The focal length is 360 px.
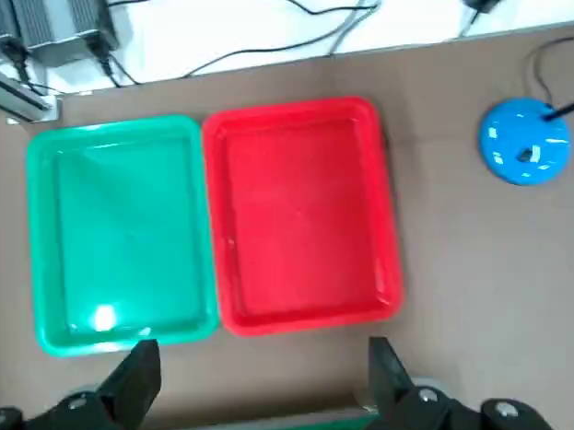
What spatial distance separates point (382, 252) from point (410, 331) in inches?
5.04

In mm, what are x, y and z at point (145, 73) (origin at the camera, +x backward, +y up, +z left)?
(-574, 230, 229)

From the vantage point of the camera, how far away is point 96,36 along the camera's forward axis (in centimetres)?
53.2

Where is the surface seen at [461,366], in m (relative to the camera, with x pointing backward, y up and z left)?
(-0.531, -0.227, -0.261)

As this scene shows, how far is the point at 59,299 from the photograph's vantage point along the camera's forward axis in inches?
20.88

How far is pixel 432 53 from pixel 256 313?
501 millimetres

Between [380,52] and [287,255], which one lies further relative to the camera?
[380,52]

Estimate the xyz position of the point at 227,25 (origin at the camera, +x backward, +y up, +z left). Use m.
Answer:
(-0.582, 0.312, 0.098)

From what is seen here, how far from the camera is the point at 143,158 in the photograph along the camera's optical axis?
1.823ft

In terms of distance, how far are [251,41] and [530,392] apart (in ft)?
2.274

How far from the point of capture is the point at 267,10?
0.585 m

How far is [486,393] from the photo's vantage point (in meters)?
0.528

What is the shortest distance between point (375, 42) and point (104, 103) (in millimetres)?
449

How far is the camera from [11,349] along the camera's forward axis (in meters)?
0.530

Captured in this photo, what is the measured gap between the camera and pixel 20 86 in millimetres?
509

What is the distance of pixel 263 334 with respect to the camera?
503 mm

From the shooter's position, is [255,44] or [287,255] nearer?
[287,255]

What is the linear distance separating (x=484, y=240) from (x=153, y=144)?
537 mm

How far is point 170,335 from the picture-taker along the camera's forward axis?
50.6 centimetres

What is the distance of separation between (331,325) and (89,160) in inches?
17.55
